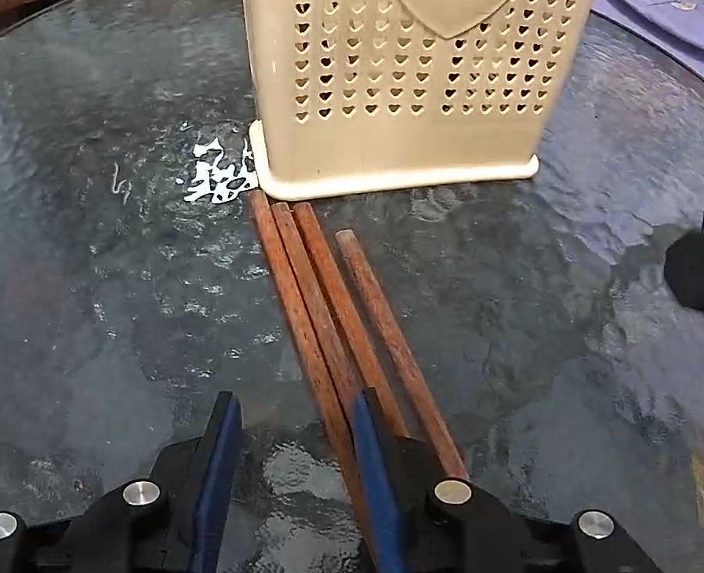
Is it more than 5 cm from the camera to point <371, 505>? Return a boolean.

True

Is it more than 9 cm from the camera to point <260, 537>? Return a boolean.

True

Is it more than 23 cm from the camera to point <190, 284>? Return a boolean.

False

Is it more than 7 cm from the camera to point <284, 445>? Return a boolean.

True

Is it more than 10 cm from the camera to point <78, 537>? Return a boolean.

False

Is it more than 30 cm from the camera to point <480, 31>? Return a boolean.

False

